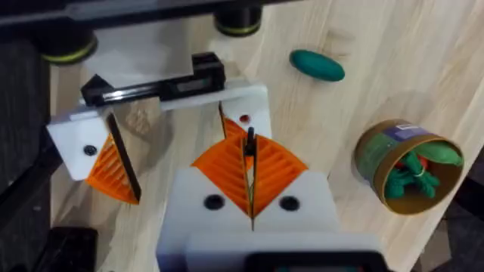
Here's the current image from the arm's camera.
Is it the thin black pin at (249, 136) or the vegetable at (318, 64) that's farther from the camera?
The vegetable.

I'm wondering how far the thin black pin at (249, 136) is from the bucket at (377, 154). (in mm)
~321 millimeters.

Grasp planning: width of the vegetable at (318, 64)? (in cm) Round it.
~3 centimeters.

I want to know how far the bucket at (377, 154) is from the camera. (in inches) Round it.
~17 inches.

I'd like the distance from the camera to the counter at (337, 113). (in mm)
~464 millimeters.

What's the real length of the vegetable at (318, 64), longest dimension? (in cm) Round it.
~9 centimeters.

